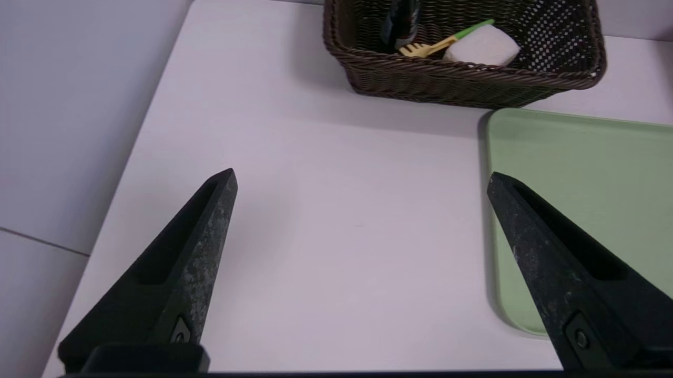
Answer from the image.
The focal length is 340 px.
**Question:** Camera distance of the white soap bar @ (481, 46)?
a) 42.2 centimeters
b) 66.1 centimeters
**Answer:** a

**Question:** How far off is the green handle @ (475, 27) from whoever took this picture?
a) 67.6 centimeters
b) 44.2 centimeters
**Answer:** b

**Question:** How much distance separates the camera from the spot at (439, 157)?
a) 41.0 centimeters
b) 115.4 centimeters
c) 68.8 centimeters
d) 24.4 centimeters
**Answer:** a

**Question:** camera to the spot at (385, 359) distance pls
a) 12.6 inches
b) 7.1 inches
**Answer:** a

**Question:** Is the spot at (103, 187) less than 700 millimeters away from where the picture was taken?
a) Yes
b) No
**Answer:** a

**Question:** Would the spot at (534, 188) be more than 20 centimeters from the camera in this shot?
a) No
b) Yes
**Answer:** b

